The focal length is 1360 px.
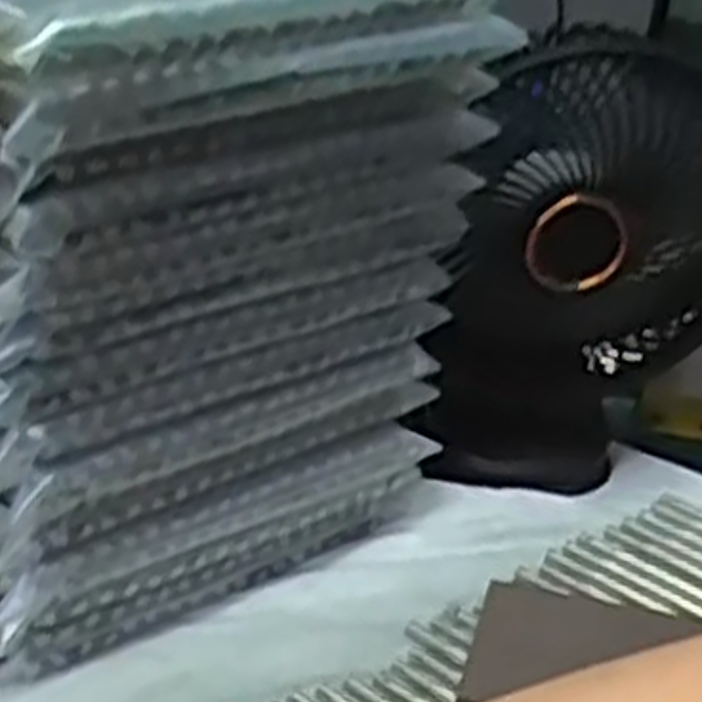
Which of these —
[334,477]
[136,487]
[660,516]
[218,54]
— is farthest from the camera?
[660,516]

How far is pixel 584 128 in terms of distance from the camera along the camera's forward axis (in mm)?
535

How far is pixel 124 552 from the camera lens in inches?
17.70

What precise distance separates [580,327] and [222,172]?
0.213 meters

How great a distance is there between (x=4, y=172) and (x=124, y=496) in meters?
0.127

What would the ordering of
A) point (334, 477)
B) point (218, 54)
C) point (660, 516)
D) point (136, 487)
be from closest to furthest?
1. point (218, 54)
2. point (136, 487)
3. point (334, 477)
4. point (660, 516)

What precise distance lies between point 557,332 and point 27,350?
0.848 feet

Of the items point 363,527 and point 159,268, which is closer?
point 159,268

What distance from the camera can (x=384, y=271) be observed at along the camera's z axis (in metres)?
0.485

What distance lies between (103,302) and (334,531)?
0.169 m

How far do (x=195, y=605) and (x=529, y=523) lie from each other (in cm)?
14.4

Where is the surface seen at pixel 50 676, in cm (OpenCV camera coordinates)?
(-10.3, 11.2, 45.4)

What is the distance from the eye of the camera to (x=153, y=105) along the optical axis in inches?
15.09

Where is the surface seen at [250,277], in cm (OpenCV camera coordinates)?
(-3.3, -2.4, 44.3)

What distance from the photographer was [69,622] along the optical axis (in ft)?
1.498

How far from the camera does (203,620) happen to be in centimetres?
48.9

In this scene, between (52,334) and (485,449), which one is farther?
(485,449)

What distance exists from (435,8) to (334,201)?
6.9 cm

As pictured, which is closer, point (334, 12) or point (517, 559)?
point (334, 12)

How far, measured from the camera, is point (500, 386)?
578mm

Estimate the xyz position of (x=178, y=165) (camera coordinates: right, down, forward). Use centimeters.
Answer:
(-5.2, -5.6, 41.1)

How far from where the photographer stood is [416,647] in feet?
1.562

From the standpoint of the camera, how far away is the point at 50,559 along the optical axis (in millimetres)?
430
